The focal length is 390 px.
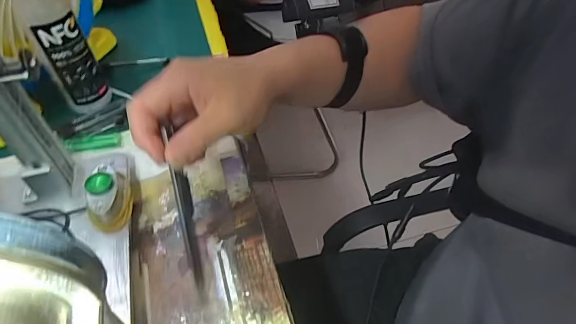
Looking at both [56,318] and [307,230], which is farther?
[307,230]

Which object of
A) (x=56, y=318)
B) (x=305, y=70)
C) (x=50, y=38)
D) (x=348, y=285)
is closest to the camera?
(x=56, y=318)

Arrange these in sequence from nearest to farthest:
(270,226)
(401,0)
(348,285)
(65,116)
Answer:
1. (65,116)
2. (348,285)
3. (401,0)
4. (270,226)

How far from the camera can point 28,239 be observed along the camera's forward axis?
0.515 feet

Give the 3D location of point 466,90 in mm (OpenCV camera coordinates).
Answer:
(160, -64, 351)

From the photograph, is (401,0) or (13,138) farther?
(401,0)

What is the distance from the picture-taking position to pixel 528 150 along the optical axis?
0.845 ft

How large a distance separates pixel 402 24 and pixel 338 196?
0.961 m

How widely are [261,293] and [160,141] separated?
14.6 centimetres

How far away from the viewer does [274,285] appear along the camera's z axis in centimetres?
32.5

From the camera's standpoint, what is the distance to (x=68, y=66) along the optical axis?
16.69 inches

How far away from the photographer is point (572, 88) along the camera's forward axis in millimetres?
231

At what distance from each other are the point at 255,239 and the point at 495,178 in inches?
8.09

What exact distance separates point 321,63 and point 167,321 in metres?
0.256

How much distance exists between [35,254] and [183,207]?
0.456 feet

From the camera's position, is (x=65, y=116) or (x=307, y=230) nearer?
(x=65, y=116)

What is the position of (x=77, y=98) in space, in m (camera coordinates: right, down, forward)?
(-0.245, -0.074, 0.455)

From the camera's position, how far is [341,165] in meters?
1.298

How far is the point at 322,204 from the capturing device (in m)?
1.328

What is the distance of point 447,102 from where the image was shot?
1.286 feet

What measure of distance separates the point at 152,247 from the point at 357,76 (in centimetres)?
25.7

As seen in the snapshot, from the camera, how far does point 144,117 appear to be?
0.275 metres

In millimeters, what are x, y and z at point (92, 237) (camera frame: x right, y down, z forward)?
(-170, 65, 338)
